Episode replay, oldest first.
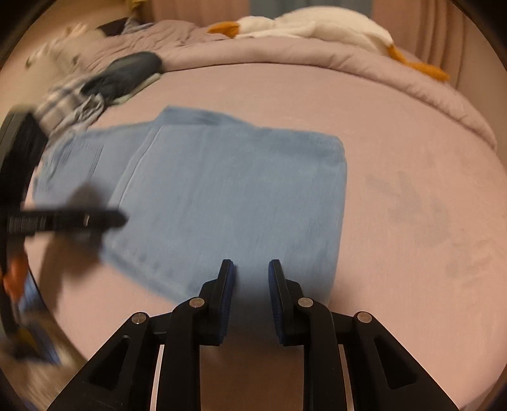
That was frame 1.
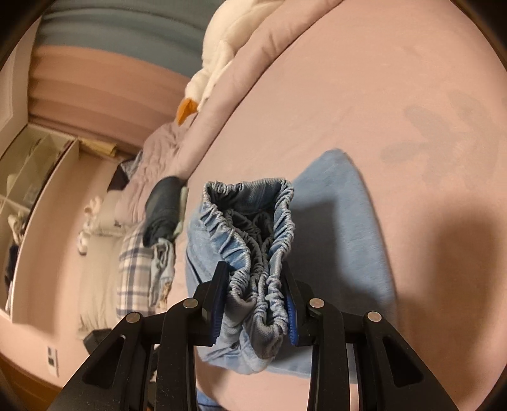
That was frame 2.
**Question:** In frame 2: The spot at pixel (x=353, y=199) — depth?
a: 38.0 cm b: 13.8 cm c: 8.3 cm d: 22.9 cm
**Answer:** b

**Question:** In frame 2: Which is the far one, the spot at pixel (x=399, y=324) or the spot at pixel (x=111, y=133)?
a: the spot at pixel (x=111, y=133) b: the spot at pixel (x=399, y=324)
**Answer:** a

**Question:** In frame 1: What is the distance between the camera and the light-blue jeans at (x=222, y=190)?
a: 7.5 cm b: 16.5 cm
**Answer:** b

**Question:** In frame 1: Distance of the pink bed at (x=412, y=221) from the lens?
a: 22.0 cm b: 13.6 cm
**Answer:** b

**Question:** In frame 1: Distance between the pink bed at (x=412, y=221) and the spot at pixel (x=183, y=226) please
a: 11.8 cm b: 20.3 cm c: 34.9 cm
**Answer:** b

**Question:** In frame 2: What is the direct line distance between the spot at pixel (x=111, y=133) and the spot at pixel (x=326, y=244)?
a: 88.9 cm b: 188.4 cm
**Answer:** b

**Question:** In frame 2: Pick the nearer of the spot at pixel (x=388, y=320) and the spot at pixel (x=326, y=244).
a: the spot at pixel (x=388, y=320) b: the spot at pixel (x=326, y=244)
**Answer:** a

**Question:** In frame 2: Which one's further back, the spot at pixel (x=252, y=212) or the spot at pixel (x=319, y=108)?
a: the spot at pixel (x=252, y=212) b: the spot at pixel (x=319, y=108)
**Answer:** b

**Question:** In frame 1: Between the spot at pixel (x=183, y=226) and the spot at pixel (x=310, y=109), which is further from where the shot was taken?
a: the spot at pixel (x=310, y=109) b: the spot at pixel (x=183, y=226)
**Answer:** a

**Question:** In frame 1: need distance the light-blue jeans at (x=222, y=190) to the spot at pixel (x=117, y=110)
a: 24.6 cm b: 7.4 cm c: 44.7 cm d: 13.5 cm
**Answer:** c

